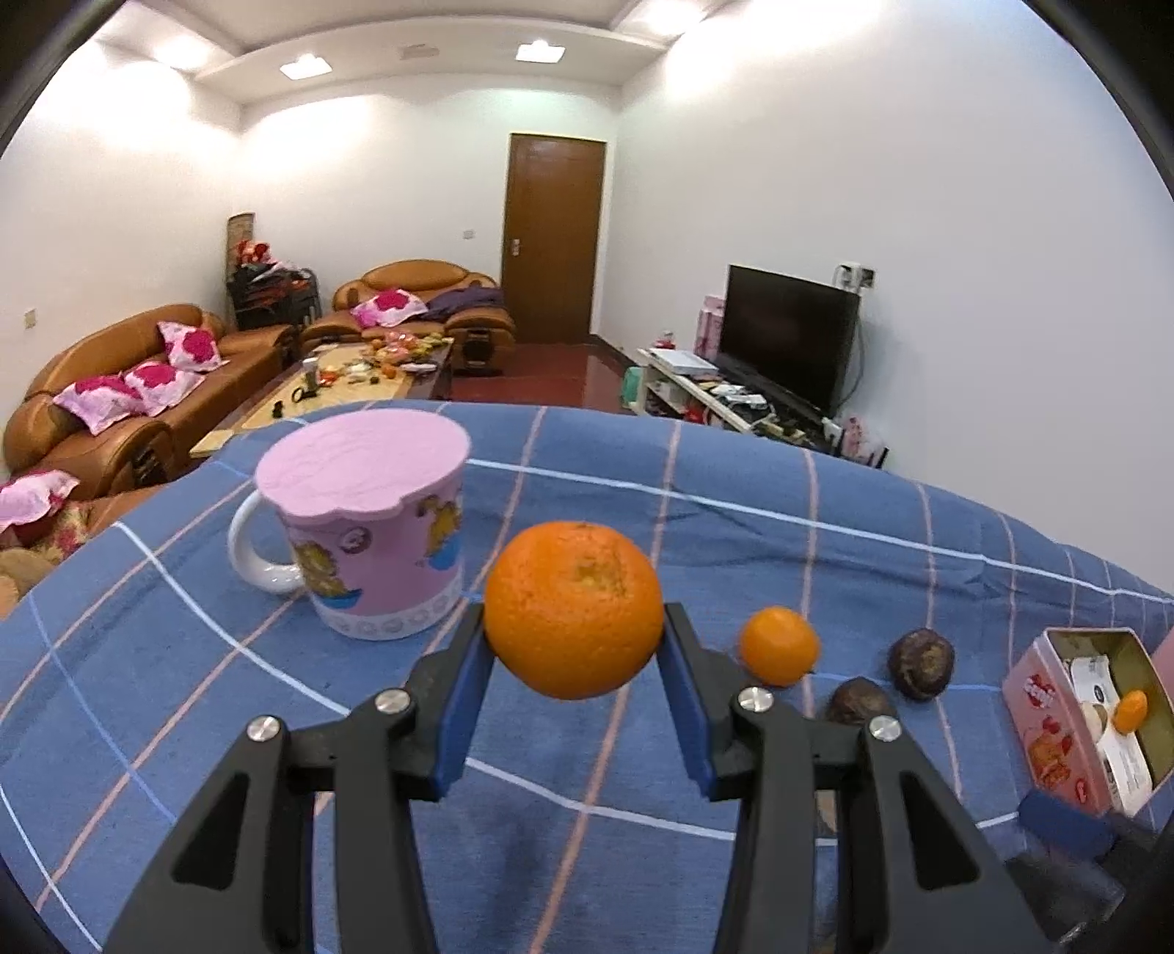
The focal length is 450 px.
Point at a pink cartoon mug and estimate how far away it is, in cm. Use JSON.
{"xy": [365, 488], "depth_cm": 15.9}
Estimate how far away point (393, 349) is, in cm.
170.7
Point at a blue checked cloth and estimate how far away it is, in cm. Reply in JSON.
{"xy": [560, 842], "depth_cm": 12.1}
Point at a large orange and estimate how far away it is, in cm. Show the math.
Pixel: (572, 594)
Edges: (484, 610), (662, 610)
Size in the image = 662 - 484 = 178 px
True size ≈ 4.2 cm
Distance from the camera = focal length · true size / size in the image = 450 · 4.2 / 178 = 10.6 cm
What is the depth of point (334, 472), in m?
0.168
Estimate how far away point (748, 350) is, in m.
1.726
